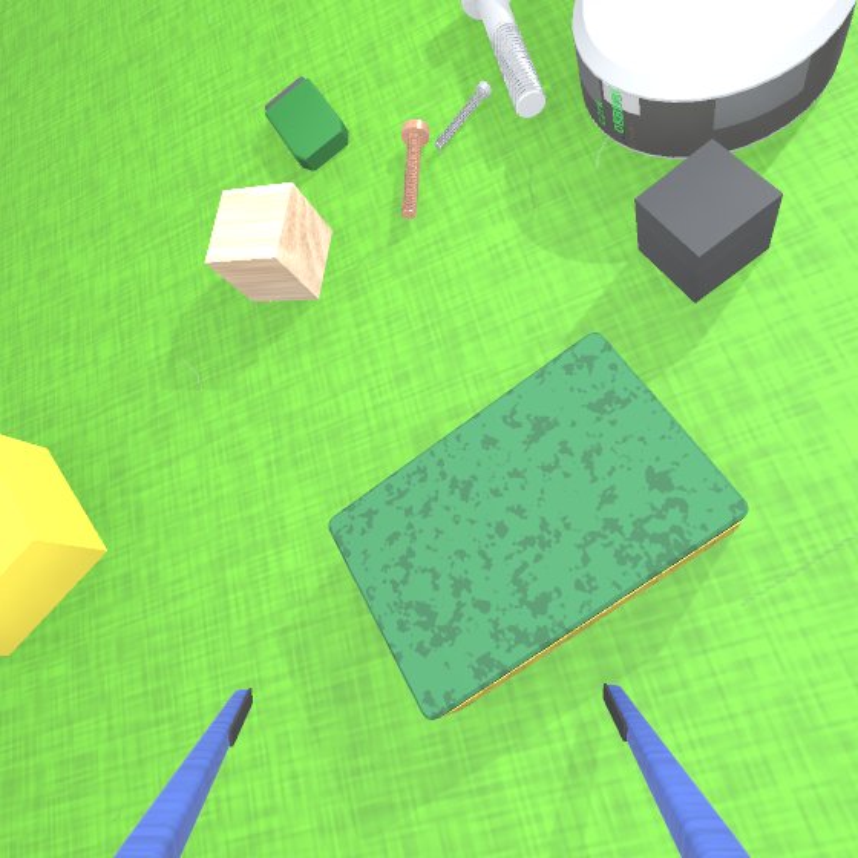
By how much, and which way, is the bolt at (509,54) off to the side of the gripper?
right: 0.032 metres
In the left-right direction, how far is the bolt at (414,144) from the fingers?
left: 0.005 metres
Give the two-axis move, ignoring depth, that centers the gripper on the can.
right: 0.083 metres, up: 0.175 metres
